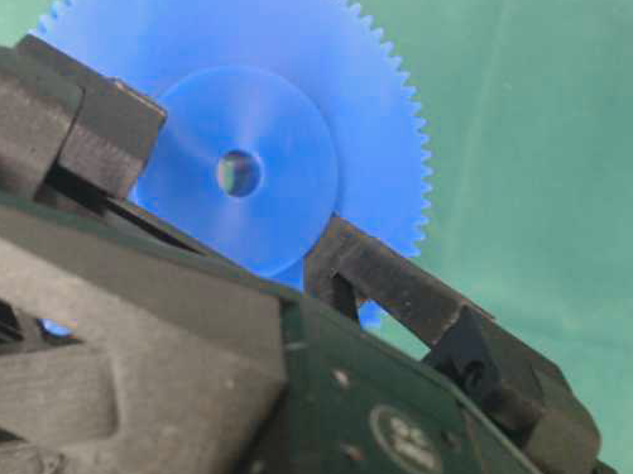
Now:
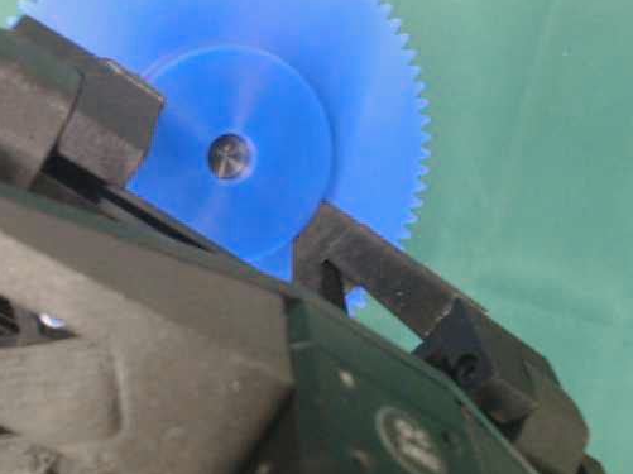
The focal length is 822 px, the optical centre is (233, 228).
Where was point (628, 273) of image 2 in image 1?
[609, 286]
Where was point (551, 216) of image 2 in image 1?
[539, 234]
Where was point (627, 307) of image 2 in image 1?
[608, 317]
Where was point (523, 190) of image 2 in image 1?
[513, 210]
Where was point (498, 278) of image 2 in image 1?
[491, 292]
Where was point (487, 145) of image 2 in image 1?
[480, 170]
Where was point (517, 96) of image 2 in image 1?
[507, 125]
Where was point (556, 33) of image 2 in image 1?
[543, 66]
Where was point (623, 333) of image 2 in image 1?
[605, 340]
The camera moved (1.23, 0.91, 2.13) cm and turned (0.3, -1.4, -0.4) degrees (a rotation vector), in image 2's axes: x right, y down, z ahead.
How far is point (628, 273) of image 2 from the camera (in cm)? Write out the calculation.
In image 1: (609, 286)
Lens distortion: small
With the camera's turn undone = (609, 286) rotated by (-0.3, 1.4, 0.4) degrees = (633, 294)
Shift in y = 294 − 273 = 21 px
Pixels from centre = 294 − 228 = 66 px
Depth = (focal length × move down − pixels from centre × move ahead) / shift = (822 × 0.91 − 66 × 2.13) / 21 = (748.02 − 140.58) / 21 = 607.44 / 21 = 28.9 cm
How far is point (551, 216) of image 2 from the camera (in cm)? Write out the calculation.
In image 1: (539, 234)
Lens distortion: small
With the camera's turn undone = (539, 234) rotated by (-0.3, 1.4, 0.4) degrees = (562, 241)
Shift in y = 241 − 216 = 25 px
Pixels from centre = 241 − 228 = 13 px
Depth = (focal length × move down − pixels from centre × move ahead) / shift = (822 × 0.91 − 13 × 2.13) / 25 = (748.02 − 27.69) / 25 = 720.33 / 25 = 28.8 cm
